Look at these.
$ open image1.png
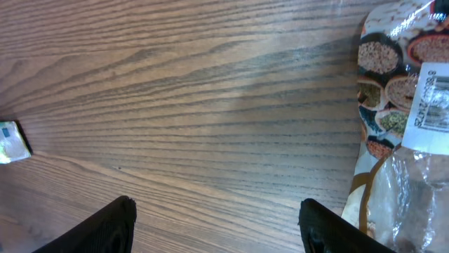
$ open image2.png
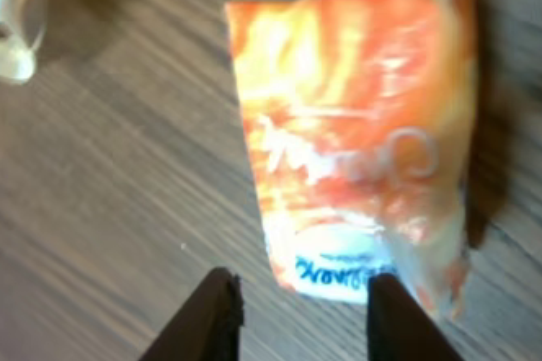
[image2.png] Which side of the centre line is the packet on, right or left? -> Right
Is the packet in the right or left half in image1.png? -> Left
